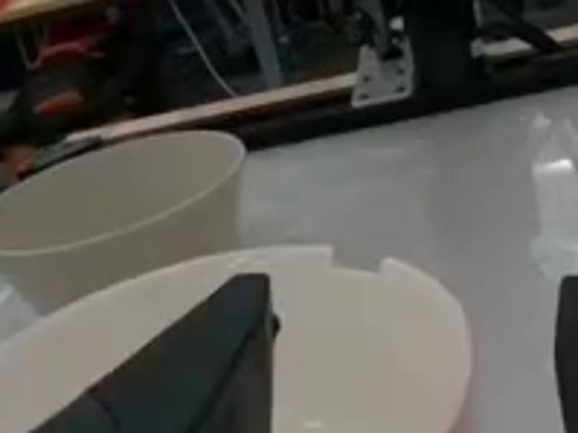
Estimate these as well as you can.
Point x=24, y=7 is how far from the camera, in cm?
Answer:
Its depth is about 279 centimeters.
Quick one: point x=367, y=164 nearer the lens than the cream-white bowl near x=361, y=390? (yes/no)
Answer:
No
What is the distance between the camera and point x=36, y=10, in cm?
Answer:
275 centimeters.
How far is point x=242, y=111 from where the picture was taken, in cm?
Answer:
It's about 85 centimeters away.
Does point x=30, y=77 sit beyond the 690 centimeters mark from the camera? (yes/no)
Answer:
No
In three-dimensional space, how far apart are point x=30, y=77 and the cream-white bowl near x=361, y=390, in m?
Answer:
I'd say 2.84 meters.
